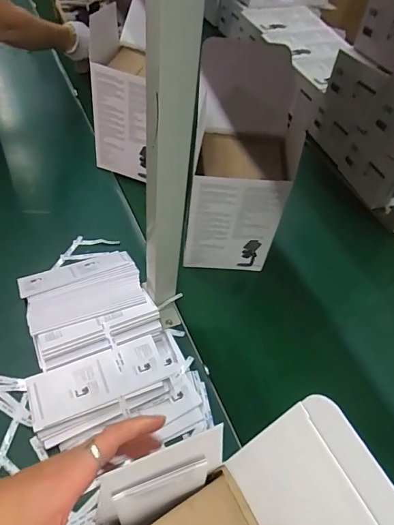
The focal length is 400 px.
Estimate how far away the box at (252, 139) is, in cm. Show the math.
Edges: (258, 41), (237, 269)
True size ~ 39.3 cm
Apparent size = sqrt((258 - 237)**2 + (269 - 41)**2) = 229 px
Depth = focal length * true size / apparent size = 400 * 39.3 / 229 = 68.6 cm
